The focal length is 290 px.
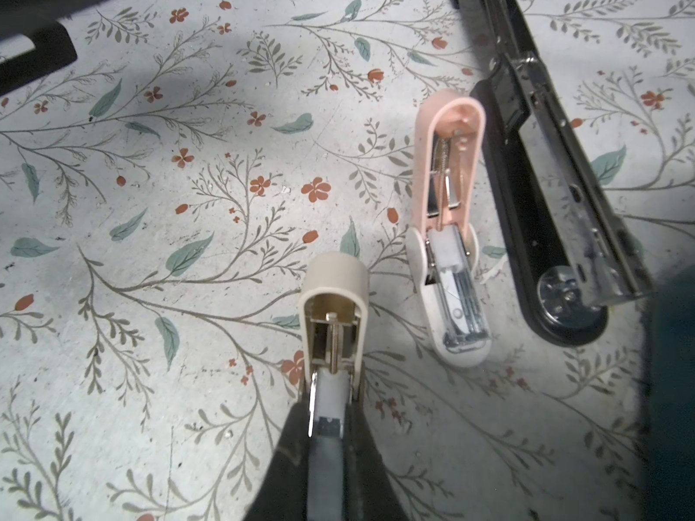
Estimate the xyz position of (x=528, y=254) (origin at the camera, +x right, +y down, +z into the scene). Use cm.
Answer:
(9.1, -0.3, 15.5)

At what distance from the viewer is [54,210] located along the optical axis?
6.86 inches

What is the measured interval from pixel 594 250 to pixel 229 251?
0.580 feet

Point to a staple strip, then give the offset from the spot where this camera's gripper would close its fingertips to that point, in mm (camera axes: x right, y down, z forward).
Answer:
(324, 450), offset (1, 1, -13)

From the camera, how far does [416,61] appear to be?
0.208 m

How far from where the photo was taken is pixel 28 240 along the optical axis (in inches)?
6.61

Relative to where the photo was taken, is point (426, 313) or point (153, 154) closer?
point (426, 313)

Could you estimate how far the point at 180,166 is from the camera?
0.602 ft

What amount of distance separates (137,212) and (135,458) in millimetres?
127

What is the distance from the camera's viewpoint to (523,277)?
15.4 centimetres

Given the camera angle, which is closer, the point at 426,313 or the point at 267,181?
the point at 426,313

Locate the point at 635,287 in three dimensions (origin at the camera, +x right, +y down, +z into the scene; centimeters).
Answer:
(11.1, 1.0, 12.2)

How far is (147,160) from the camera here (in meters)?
0.185

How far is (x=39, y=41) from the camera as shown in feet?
0.412

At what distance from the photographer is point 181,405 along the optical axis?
0.141 m

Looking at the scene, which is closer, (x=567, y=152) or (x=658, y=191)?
(x=567, y=152)

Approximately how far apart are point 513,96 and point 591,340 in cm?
12.2

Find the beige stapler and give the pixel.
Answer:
[333,288]

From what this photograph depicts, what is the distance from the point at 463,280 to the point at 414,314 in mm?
30
